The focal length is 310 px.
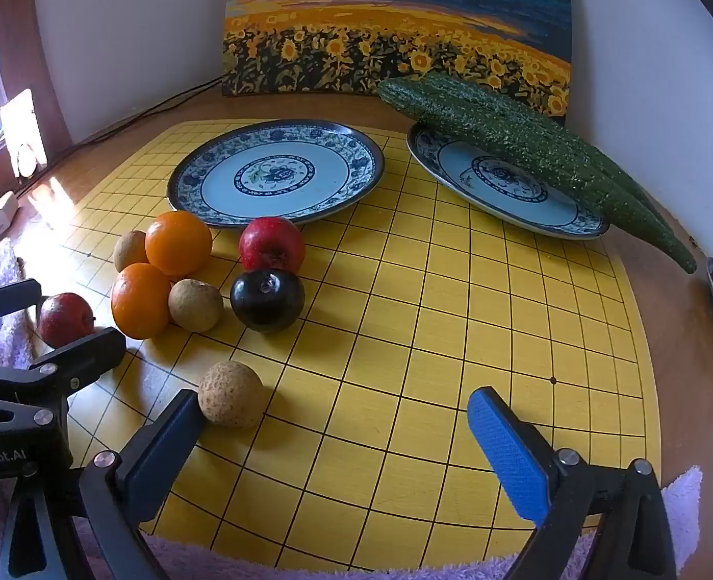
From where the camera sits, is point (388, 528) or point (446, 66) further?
point (446, 66)

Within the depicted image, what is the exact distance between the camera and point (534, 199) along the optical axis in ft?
0.664

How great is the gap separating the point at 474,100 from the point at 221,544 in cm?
33.6

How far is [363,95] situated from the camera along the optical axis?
14.00 inches

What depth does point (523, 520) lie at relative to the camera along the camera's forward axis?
0.083 m

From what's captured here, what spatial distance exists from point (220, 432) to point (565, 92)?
20.57 inches

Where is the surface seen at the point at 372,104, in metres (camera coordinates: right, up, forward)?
(0.022, 0.224, 0.332)

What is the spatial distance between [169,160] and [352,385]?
0.851 feet

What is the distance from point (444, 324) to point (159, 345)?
131 mm

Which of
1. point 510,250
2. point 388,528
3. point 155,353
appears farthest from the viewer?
point 510,250

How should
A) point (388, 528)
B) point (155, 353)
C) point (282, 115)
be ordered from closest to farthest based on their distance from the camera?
point (388, 528), point (155, 353), point (282, 115)

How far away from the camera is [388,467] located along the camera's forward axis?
9.8 centimetres

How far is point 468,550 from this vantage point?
3.03 inches

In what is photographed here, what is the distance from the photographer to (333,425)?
10.7cm

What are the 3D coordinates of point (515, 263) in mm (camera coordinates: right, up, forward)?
(92, 16, 165)

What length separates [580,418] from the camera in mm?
108

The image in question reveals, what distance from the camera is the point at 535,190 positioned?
211 mm

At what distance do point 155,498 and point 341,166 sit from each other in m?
0.214

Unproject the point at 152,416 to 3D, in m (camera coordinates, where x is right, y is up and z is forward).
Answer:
(-0.083, -0.052, 0.101)

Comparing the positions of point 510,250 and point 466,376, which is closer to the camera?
point 466,376

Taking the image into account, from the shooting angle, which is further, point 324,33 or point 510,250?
point 324,33

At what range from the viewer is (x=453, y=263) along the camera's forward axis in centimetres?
16.1

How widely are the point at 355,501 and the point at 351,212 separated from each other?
0.496 feet
